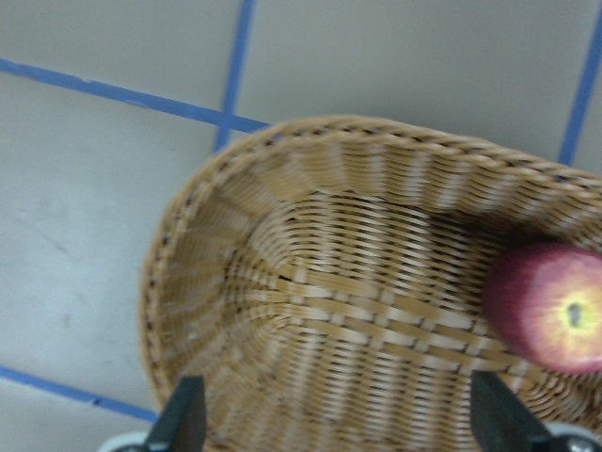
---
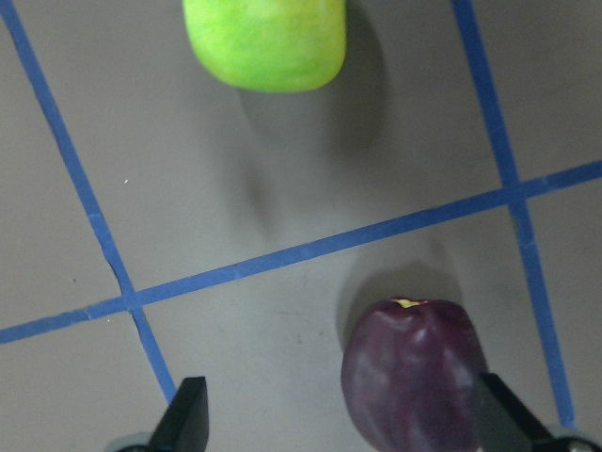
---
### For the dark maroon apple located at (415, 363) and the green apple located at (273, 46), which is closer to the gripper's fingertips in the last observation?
The dark maroon apple

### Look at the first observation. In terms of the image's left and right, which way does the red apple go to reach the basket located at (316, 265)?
Left

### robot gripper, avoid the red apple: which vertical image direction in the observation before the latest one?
Down

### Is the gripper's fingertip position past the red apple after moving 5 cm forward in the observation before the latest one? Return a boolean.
False

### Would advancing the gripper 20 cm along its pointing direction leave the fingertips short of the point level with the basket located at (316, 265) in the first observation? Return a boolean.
False

